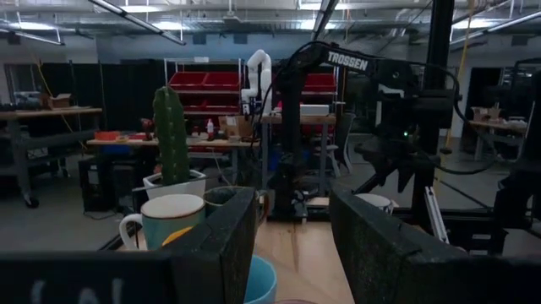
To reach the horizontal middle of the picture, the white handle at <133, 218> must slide right.
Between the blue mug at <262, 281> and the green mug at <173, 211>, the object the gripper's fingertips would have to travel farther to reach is the green mug.
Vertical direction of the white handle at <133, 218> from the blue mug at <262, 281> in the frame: up
